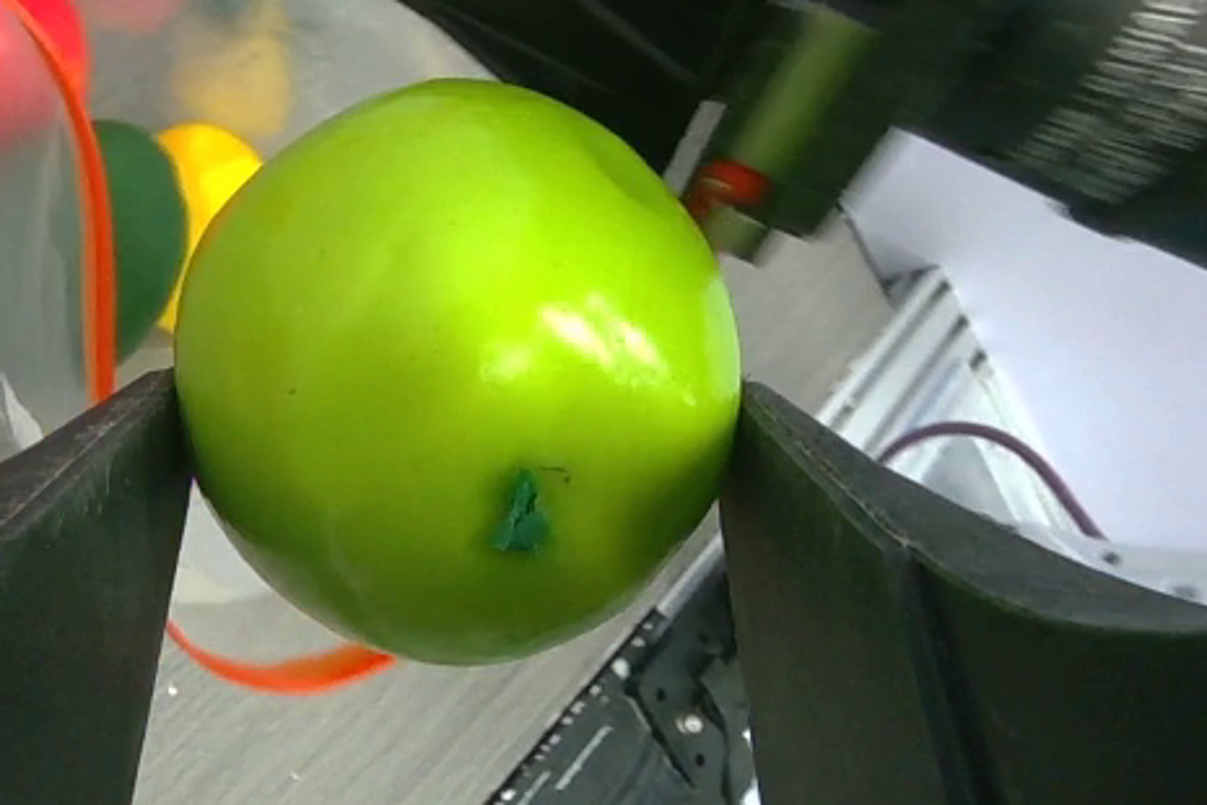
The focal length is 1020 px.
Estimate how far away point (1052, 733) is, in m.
0.06
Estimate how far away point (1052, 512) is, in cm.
74.0
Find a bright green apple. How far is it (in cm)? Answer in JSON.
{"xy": [455, 359], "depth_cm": 11.2}
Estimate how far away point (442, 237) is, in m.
0.12
